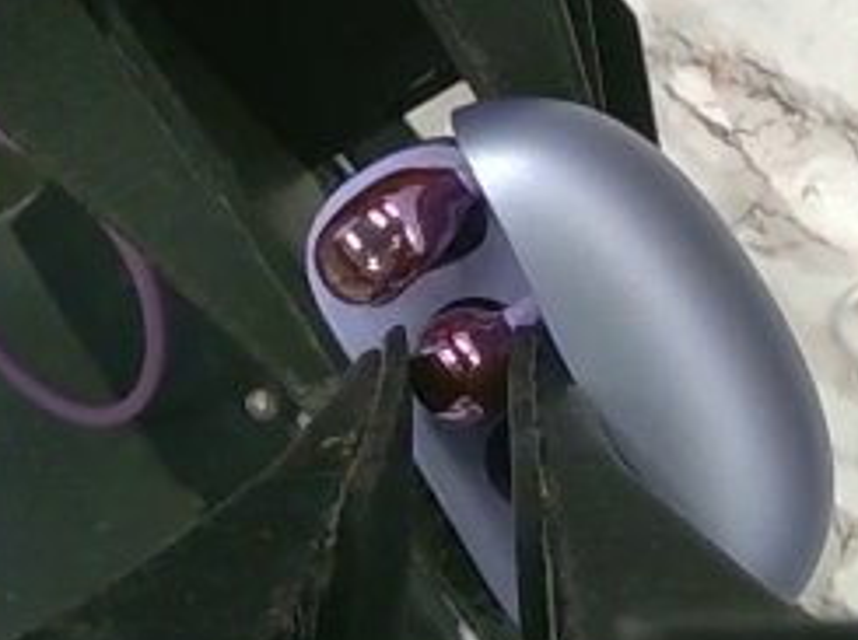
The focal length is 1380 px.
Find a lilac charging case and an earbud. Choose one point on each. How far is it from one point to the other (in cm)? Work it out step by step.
Lilac charging case: at (670, 333), depth ≈ 12.9 cm
Earbud: at (421, 218), depth ≈ 14.7 cm
Difference across the image ≈ 2.7 cm
Depth difference = 14.7 - 12.9 = 1.8 cm
Straight-line distance = √(difference across the image² + depth difference²) = √(2.7² + 1.8²) = 3.2 cm
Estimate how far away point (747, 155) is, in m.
0.439
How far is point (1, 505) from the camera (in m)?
0.544
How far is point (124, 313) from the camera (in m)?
0.529
